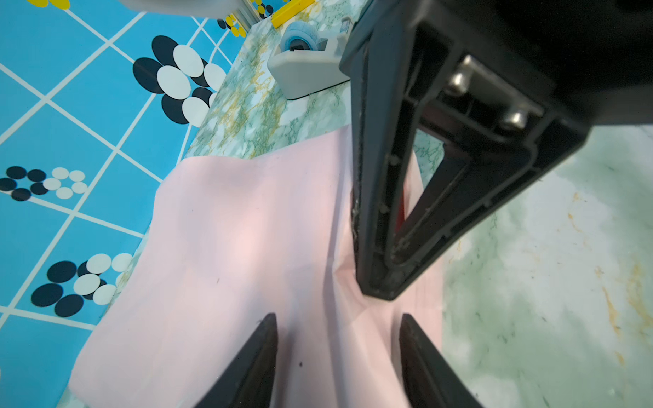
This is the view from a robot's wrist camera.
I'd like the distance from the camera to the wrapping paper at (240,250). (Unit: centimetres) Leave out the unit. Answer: 13.8
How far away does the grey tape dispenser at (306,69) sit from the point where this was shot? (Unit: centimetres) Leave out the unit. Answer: 27.3
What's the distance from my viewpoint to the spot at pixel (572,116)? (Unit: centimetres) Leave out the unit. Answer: 6.2
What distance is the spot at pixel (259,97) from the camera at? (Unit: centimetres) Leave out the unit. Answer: 36.7
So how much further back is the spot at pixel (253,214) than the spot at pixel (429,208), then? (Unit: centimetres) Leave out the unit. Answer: 5.4
